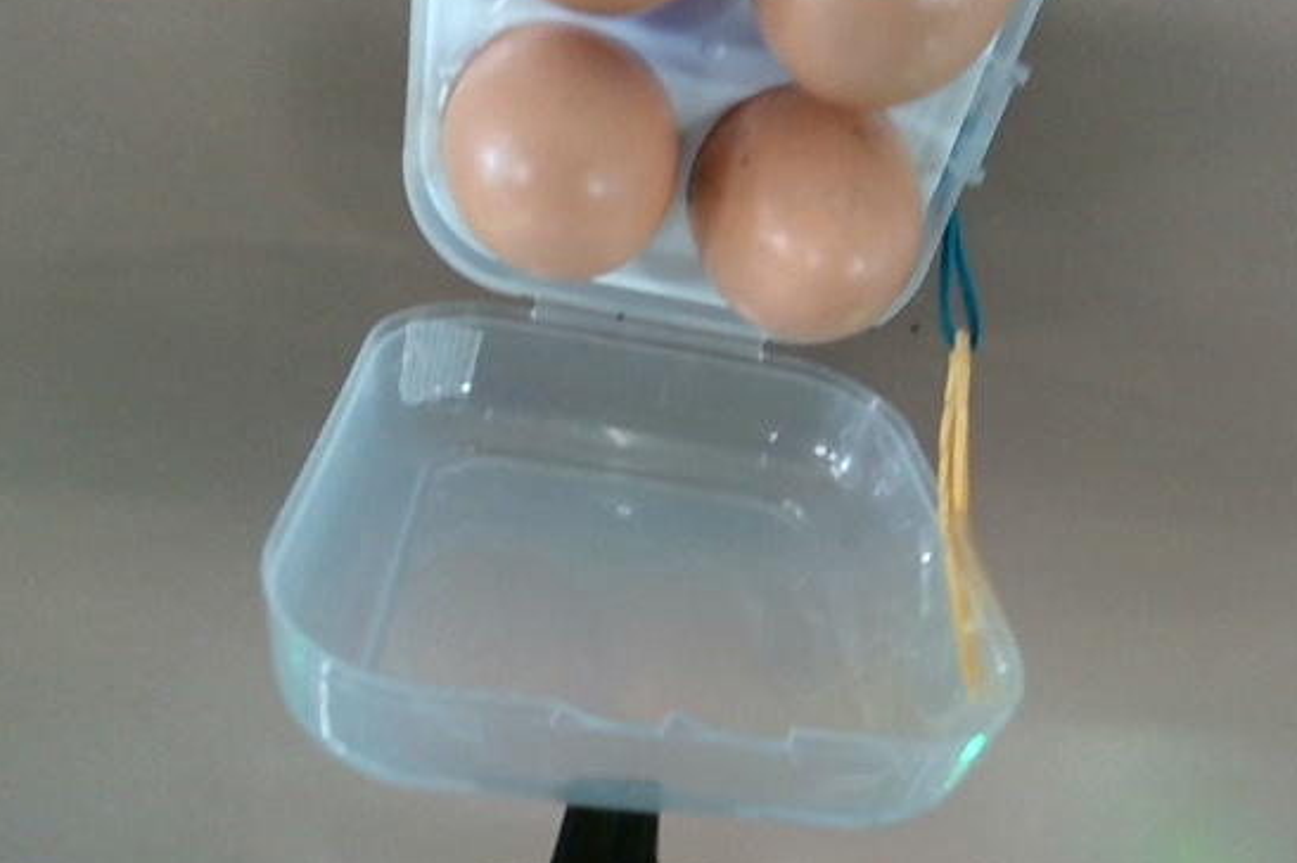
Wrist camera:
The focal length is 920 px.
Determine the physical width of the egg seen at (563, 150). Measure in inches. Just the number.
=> 1.6
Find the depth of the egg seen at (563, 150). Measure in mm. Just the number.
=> 151
